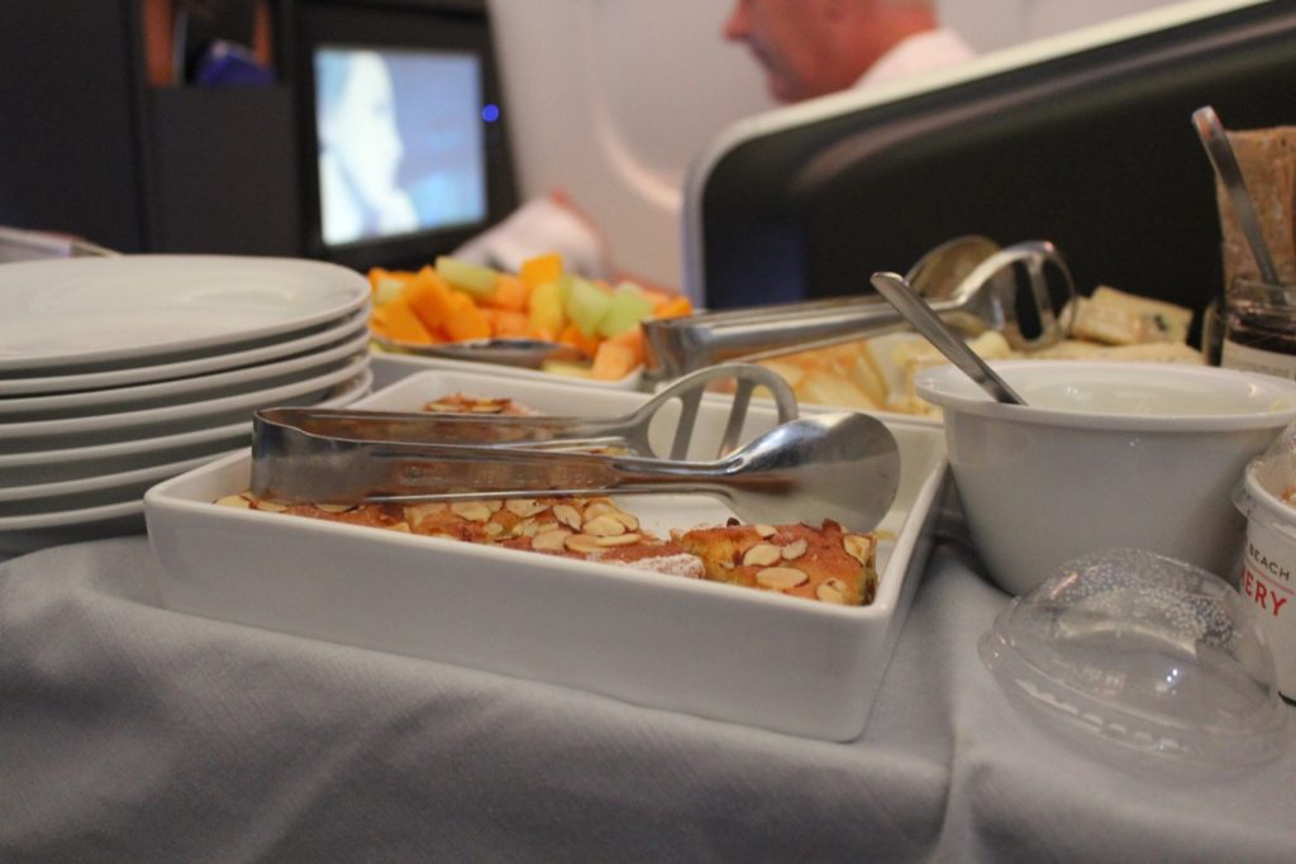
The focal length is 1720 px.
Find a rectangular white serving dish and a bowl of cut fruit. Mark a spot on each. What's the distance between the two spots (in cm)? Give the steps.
Rectangular white serving dish: at (553, 591), depth ~ 52.8 cm
Bowl of cut fruit: at (519, 318), depth ~ 92.1 cm
Difference in the image plane ~ 11.7 cm
Depth difference = 92.1 - 52.8 = 39.3 cm
Total distance = sqrt(difference in the image plane**2 + depth difference**2) = sqrt(11.7**2 + 39.3**2) = 41.0 cm
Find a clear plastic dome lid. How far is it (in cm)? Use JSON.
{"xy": [1142, 658], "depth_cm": 51.8}
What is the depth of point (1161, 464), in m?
0.564
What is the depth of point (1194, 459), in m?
0.563
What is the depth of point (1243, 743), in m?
0.500
